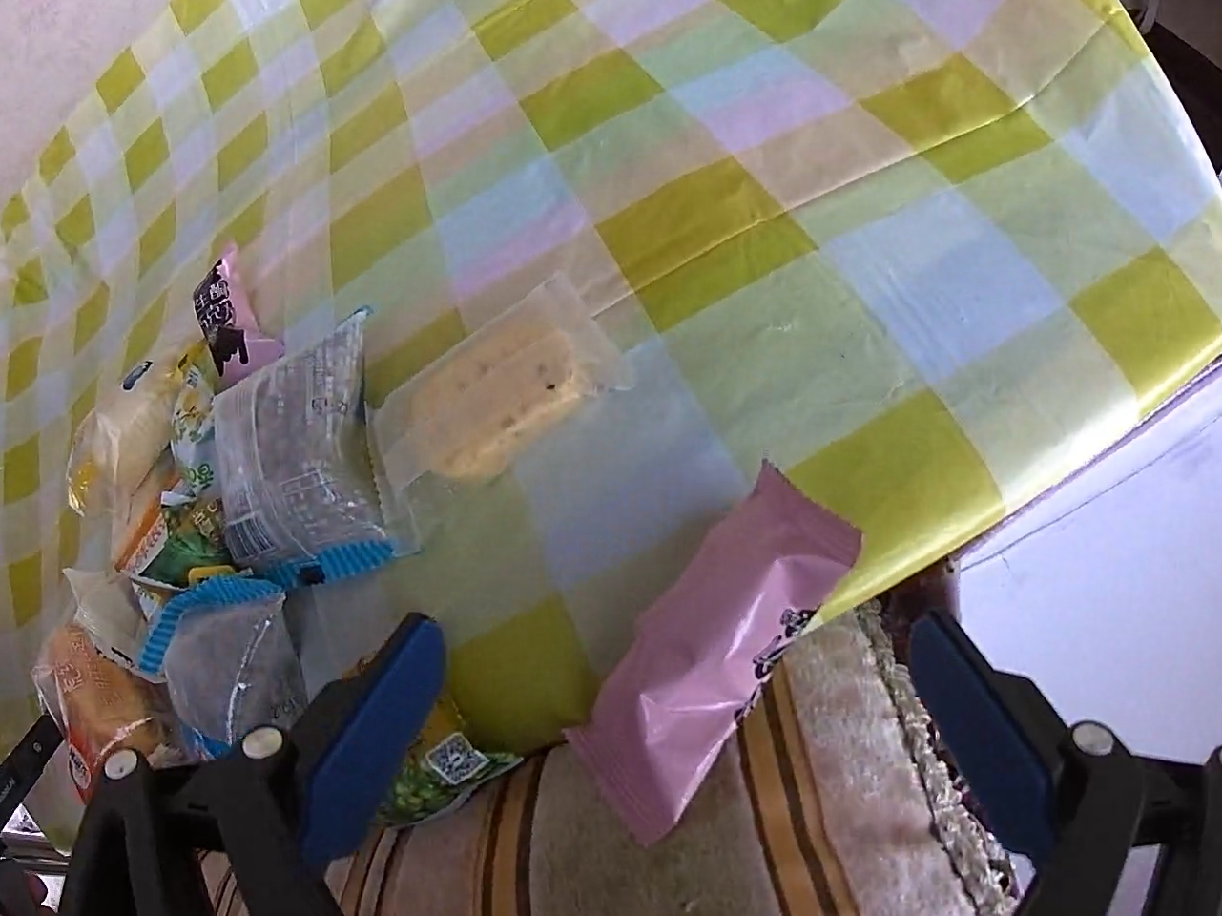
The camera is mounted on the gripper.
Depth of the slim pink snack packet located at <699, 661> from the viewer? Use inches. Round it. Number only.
5
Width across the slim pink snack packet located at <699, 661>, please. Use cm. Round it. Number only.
3
